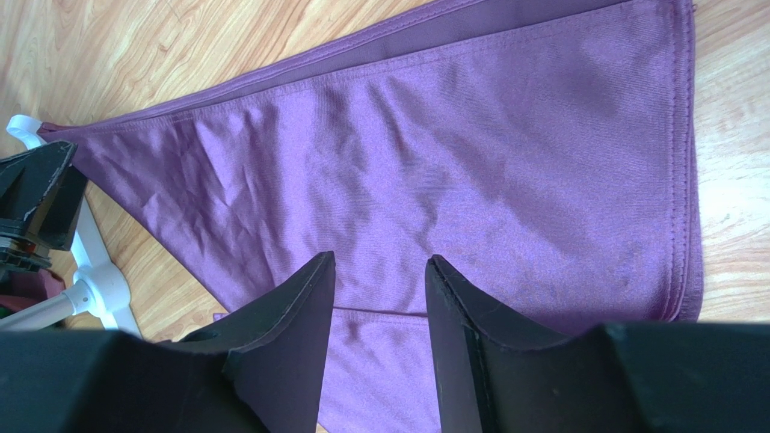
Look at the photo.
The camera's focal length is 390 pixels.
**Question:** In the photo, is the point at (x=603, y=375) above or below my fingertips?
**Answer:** The point at (x=603, y=375) appears below the fingertips in the photo.

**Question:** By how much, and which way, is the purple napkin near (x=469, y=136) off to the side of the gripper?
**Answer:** Close to 4.6 centimeters right.

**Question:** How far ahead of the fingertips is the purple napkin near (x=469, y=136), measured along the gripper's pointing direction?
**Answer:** Close to 7.5 centimeters.

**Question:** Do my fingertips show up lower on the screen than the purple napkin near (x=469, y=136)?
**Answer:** Yes.

